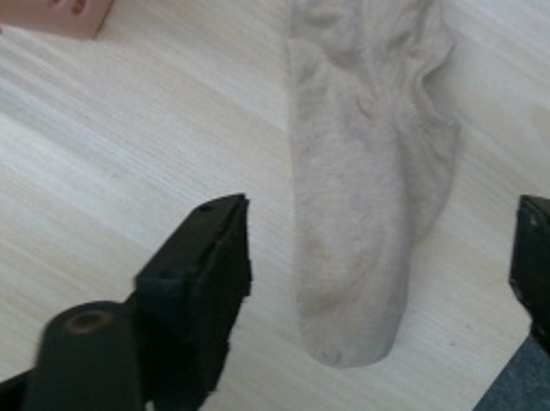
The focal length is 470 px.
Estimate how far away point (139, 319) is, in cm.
6.9
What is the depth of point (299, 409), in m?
0.23
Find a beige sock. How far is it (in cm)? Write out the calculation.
Pixel: (369, 37)
Edge pixels: (293, 154), (454, 150)
Span in the image = √((454 − 293)² + (154 − 150)²) = 161 px
True span ≈ 7.0 cm
Distance from the camera = focal length × true span / span in the image = 470 × 7.0 / 161 = 20.4 cm
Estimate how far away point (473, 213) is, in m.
0.21
